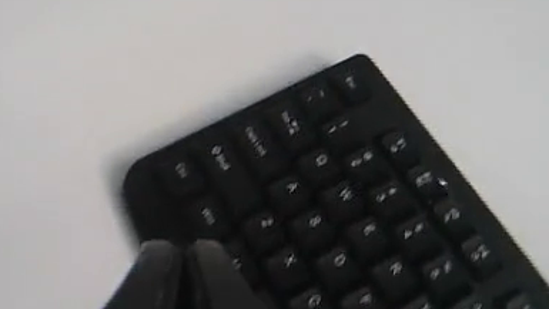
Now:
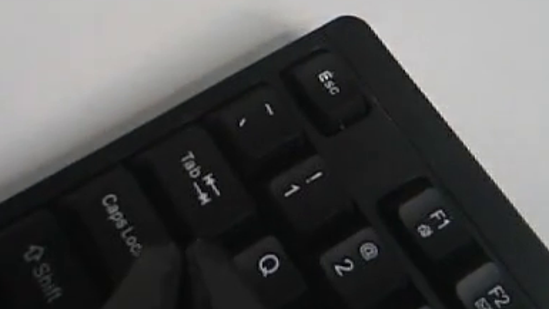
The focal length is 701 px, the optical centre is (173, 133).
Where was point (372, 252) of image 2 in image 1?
[369, 156]
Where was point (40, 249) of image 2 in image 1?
[219, 149]
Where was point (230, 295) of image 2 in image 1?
on the gripper
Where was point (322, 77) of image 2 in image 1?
[347, 80]
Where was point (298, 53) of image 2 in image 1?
[336, 70]
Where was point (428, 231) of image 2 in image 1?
[395, 149]
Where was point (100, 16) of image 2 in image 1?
[234, 53]
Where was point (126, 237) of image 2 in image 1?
[257, 145]
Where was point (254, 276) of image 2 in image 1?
[313, 167]
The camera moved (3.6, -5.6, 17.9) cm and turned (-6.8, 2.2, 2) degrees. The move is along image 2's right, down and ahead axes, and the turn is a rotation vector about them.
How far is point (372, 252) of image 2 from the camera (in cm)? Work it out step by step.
Match in image 1: (369, 156)
Lens distortion: small
Without the rotation = (369, 156) rotated by (6.8, -2.2, -2) degrees = (340, 66)
Shift in y = 66 - 252 = -186 px
Pixels from centre = 66 - 133 = -67 px
Depth = (focal length * move down - pixels from centre * move ahead) / shift = (701 * (-5.6) - (-67) * 17.9) / (-186) = (-3925.6 - (-1199.3)) / (-186) = -2726.3 / (-186) = 14.7 cm
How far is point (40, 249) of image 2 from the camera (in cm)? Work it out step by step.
Match in image 1: (219, 149)
Lens distortion: small
Without the rotation = (219, 149) rotated by (6.8, -2.2, -2) degrees = (191, 64)
Shift in y = 64 - 249 = -185 px
Pixels from centre = 64 - 133 = -69 px
Depth = (focal length * move down - pixels from centre * move ahead) / shift = (701 * (-5.6) - (-69) * 17.9) / (-185) = (-3925.6 - (-1235.1)) / (-185) = -2690.5 / (-185) = 14.5 cm
